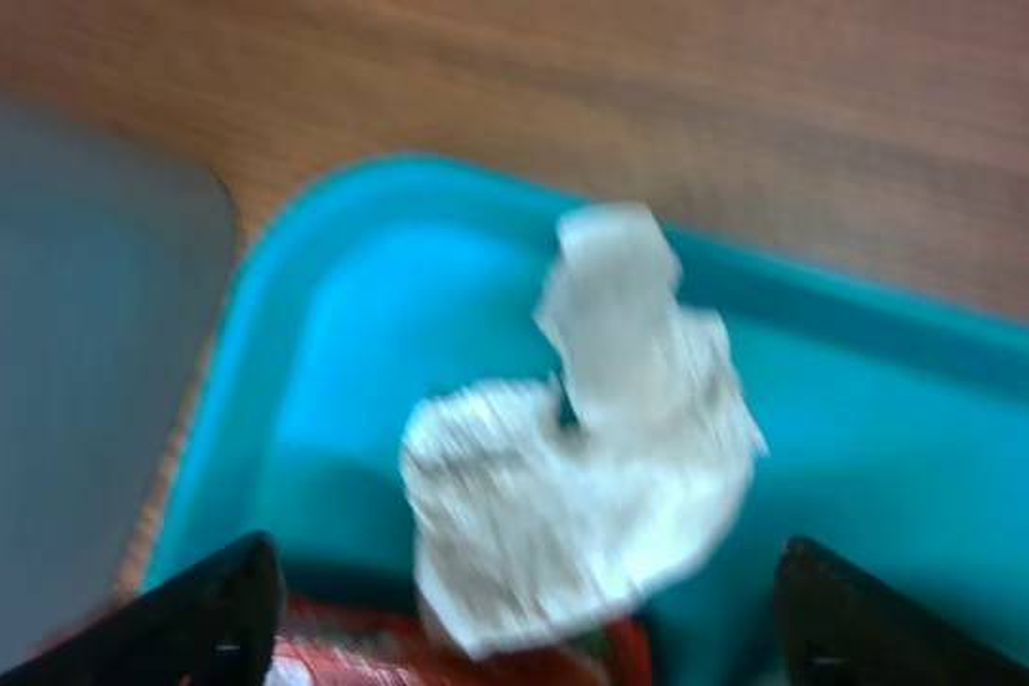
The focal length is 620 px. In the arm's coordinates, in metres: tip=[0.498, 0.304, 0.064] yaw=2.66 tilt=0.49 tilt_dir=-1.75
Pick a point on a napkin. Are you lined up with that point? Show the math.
Napkin: pixel (578, 458)
Where the gripper would land: (550, 514)
Offset right in the image: about 0.006 m
Offset up in the image: about 0.012 m
Image right, in the arm's axes = (cos(yaw), sin(yaw)) = (cos(2.66), sin(2.66)) = (-0.886, 0.463)
Image up, in the arm's axes = (-sin(yaw), cos(yaw)) = (-0.463, -0.886)
Move = offset right * image right + offset up * image up = 0.006 * (-0.886, 0.463) + 0.012 * (-0.463, -0.886) = (-0.011, -0.008) m
New position = tip + move = (0.498, 0.304) + (-0.011, -0.008) = (0.487, 0.296) m
Length of the move = sqrt((-0.011)^2 + (-0.008)^2) = 0.014 m
Lined up (within 0.02 m)? 0.014 < 0.02, so yes
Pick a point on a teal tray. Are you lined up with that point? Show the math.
Teal tray: pixel (361, 324)
Where the gripper would land: (550, 514)
Offset right in the image: about -0.058 m
Offset up in the image: about 0.043 m
Image right, in the arm's axes = (cos(yaw), sin(yaw)) = (cos(2.66), sin(2.66)) = (-0.886, 0.463)
Image up, in the arm's axes = (-sin(yaw), cos(yaw)) = (-0.463, -0.886)
Move = offset right * image right + offset up * image up = -0.058 * (-0.886, 0.463) + 0.043 * (-0.463, -0.886) = (0.031, -0.065) m
New position = tip + move = (0.498, 0.304) + (0.031, -0.065) = (0.529, 0.239) m
Length of the move = sqrt(0.031^2 + (-0.065)^2) = 0.072 m
Lined up (within 0.02 m)? 0.072 >= 0.02, so no
